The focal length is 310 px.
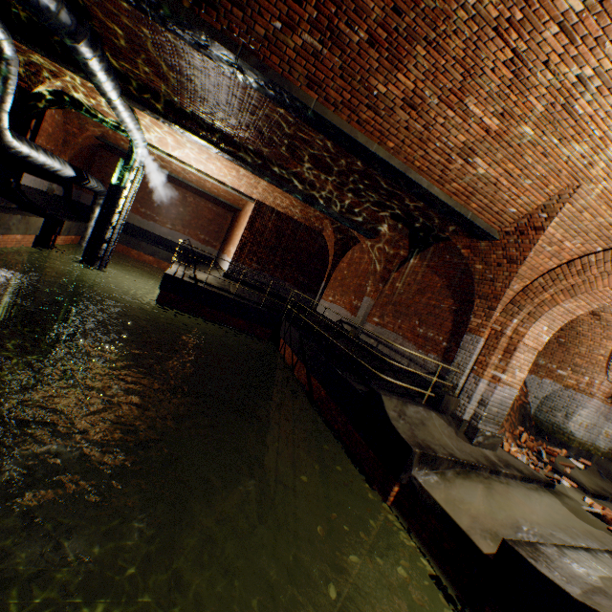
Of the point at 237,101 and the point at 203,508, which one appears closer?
the point at 237,101

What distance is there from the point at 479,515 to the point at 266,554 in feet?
17.3

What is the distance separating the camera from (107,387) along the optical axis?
11227mm

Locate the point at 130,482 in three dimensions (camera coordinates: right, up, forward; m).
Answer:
(-4.94, -4.97, 8.62)

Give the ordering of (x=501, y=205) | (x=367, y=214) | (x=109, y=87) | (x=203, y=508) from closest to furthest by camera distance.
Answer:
(x=501, y=205) → (x=109, y=87) → (x=203, y=508) → (x=367, y=214)

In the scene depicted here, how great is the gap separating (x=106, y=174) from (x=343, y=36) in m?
22.3

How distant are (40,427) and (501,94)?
1286 cm

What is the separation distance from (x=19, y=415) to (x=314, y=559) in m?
9.21

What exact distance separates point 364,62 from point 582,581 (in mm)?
6619

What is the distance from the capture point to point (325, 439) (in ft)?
24.8

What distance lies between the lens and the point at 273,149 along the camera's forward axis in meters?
8.29

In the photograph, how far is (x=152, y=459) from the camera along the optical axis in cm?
970

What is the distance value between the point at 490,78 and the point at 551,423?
10.7 m

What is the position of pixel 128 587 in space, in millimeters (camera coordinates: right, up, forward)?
(-3519, -5587, 6070)

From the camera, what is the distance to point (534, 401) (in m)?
10.5

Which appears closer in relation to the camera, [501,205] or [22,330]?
[501,205]

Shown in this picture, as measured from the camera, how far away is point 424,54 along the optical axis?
3611 millimetres

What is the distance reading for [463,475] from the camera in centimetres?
548

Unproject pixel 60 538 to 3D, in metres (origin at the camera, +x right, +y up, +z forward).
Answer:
(-5.24, -4.98, 6.54)

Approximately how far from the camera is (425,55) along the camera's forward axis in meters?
3.62

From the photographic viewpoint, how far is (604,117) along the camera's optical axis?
3.41m

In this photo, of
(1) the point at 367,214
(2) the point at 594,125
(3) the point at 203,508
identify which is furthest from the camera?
(1) the point at 367,214

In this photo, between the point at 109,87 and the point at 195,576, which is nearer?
the point at 195,576
